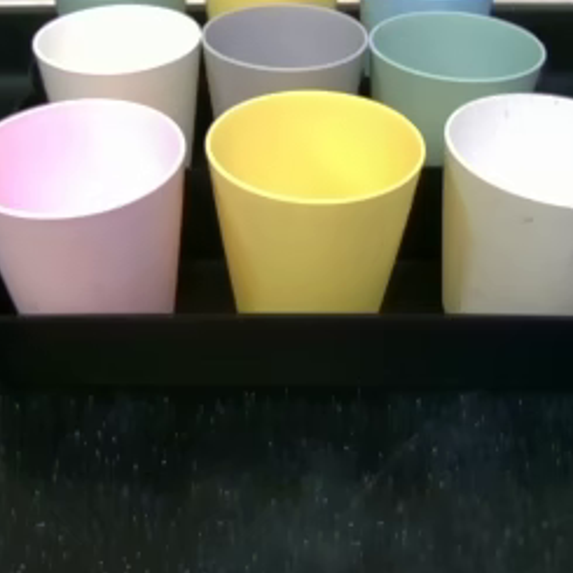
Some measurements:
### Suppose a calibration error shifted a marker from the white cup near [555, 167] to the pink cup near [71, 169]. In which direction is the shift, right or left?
left

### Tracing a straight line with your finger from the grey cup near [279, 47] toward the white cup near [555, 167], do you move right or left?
right

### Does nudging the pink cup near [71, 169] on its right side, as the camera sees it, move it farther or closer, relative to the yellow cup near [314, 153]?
farther

